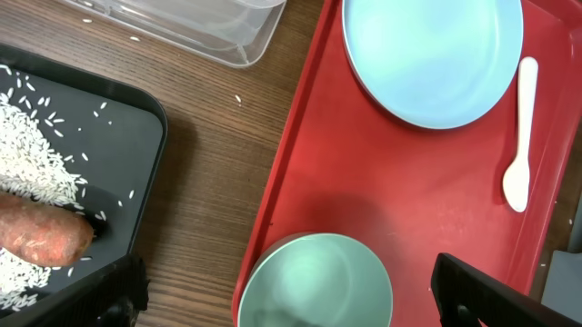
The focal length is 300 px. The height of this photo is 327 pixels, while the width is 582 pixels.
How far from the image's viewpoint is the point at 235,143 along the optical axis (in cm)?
24.3

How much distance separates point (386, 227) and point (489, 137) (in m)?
0.15

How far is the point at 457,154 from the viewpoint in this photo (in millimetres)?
291

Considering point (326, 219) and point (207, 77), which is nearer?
point (207, 77)

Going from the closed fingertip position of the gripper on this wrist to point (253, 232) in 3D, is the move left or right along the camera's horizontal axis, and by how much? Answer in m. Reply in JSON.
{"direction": "left", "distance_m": 0.029}

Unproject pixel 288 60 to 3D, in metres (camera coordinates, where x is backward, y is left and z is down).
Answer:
(-0.250, 0.002, -0.089)

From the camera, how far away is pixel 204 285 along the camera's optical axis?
242 millimetres

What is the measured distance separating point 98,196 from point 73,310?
17.9 centimetres

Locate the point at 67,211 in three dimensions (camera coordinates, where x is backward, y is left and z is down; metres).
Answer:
(-0.196, 0.150, 0.031)

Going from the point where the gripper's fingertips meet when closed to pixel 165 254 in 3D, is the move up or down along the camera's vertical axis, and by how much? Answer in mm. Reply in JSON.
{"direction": "down", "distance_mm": 38}

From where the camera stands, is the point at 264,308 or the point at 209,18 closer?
the point at 209,18

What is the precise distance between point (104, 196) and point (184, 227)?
0.06 meters

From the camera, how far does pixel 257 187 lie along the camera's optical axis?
0.25 meters

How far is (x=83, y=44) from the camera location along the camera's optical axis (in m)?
0.21

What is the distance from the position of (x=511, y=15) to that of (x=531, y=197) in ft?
0.62

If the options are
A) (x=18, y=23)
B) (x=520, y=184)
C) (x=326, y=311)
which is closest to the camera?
(x=18, y=23)

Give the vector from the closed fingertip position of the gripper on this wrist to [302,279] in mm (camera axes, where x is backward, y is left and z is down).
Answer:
(-161, -10, 66)

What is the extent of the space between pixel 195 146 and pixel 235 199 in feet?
0.18

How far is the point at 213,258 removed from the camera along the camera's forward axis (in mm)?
243

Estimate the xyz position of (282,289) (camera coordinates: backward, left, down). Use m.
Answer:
(-0.252, 0.008, 0.107)

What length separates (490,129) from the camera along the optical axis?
11.79 inches

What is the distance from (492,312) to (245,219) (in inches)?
7.84

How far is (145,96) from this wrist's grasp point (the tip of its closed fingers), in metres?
0.16

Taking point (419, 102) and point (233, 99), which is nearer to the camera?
point (233, 99)

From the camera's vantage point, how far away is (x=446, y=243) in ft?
0.96

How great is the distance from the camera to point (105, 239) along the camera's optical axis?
0.720ft

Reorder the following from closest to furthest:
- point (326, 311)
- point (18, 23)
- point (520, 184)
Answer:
point (18, 23), point (326, 311), point (520, 184)
